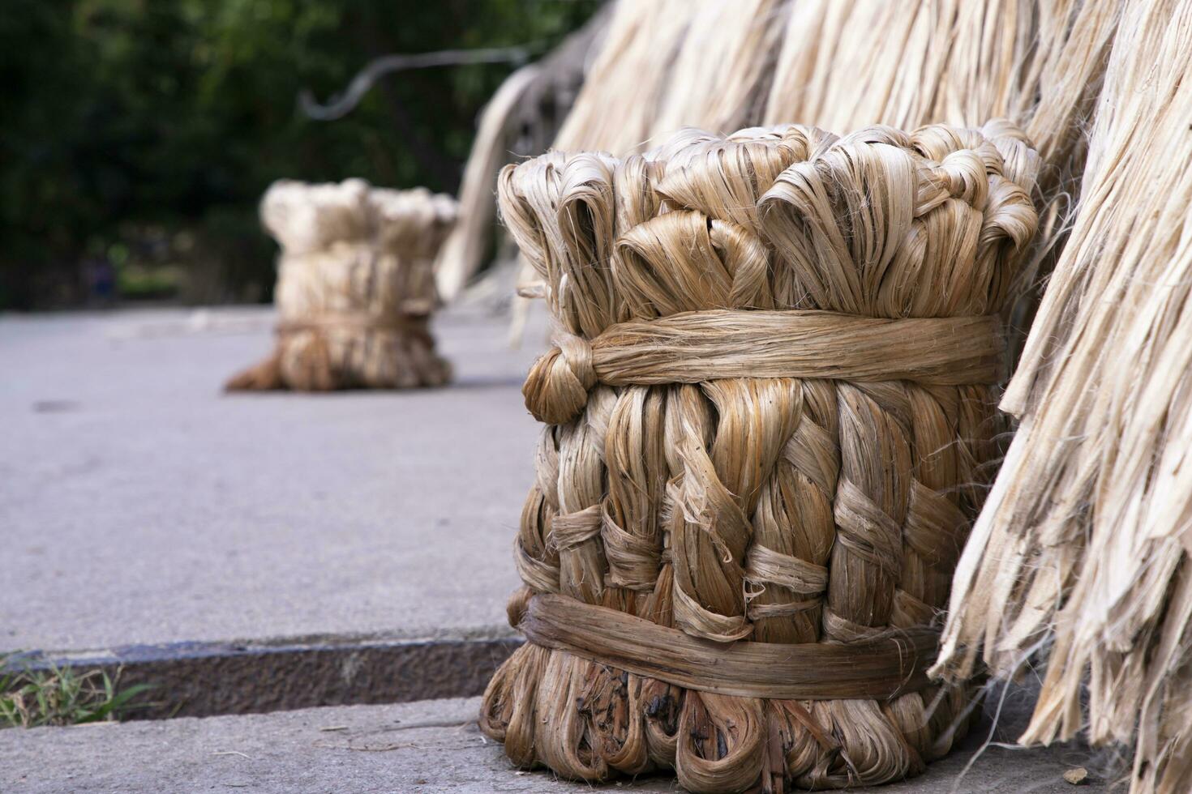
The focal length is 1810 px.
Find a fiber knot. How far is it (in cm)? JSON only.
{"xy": [560, 381], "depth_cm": 123.7}
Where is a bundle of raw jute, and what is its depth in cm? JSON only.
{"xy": [352, 287], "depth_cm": 335.9}
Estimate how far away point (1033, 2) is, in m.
1.555
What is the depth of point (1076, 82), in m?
1.377
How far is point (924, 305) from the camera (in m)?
1.228
